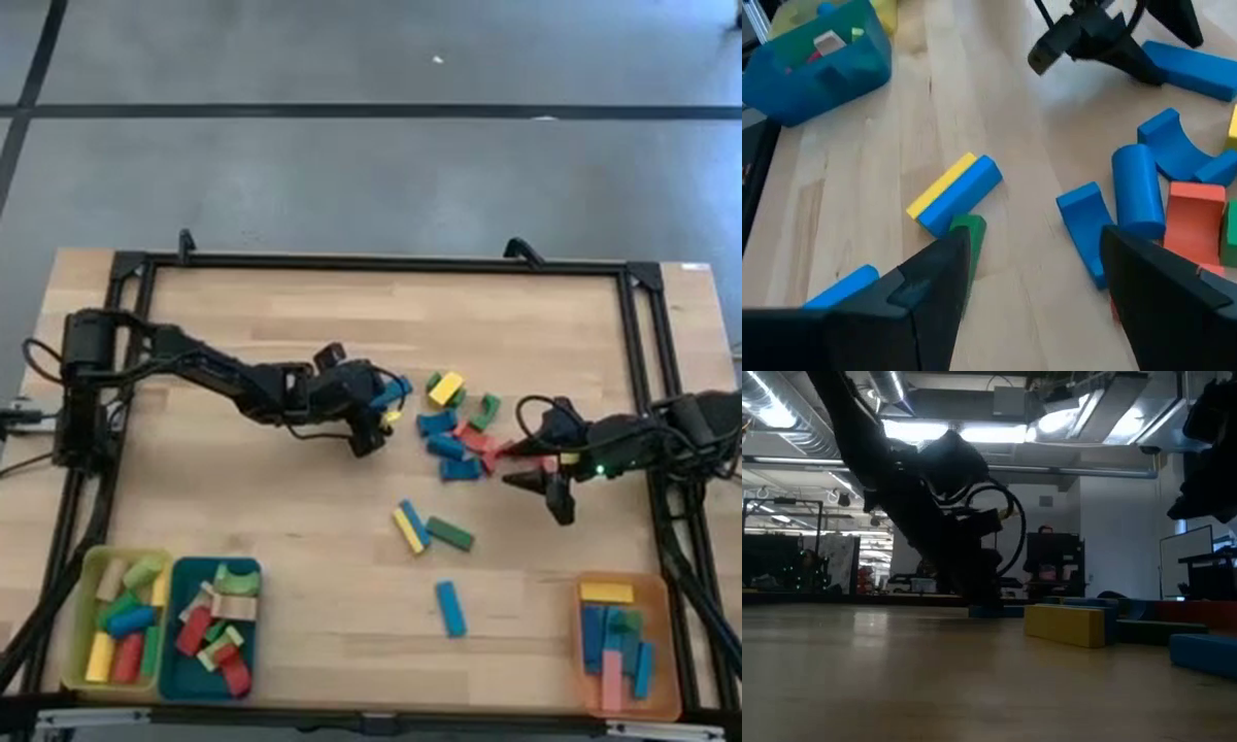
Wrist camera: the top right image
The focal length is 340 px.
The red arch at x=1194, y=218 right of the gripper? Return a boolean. true
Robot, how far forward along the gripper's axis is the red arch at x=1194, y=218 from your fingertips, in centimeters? 8.7
